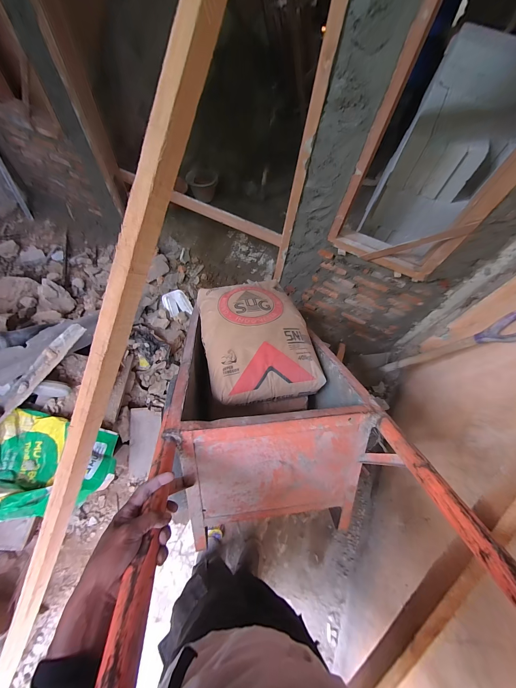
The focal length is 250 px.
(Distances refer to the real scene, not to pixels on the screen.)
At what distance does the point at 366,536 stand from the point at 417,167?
1.647 metres

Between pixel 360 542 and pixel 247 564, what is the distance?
51.8 cm

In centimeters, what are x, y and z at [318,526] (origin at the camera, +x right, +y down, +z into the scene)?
(28.6, 86.7, 121.0)

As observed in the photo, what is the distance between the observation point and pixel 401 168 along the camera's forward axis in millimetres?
1118

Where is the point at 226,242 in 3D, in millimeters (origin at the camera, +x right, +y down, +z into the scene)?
(-245, -781, 1956)

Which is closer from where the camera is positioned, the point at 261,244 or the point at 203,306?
the point at 203,306

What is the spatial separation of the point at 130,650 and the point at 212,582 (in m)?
0.491

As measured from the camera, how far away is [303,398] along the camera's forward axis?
927mm

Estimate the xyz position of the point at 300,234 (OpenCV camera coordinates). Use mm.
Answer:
(213, -545, 1268)

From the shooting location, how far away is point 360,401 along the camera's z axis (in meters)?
0.660

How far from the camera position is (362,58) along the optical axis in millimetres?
725

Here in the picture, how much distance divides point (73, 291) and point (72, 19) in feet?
4.932

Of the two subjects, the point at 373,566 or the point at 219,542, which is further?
the point at 219,542

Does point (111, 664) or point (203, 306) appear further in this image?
point (203, 306)

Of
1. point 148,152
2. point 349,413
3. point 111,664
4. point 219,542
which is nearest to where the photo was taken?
point 111,664

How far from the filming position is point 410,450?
1.699ft

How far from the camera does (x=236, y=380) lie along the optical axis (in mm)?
787

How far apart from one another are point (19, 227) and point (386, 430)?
254.4cm

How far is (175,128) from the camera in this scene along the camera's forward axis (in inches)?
15.55

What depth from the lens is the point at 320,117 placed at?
866 mm

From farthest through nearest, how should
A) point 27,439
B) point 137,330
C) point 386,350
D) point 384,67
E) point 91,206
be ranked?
point 91,206 > point 386,350 > point 137,330 > point 27,439 > point 384,67

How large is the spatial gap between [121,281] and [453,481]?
1.105m

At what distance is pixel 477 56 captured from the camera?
1145 millimetres
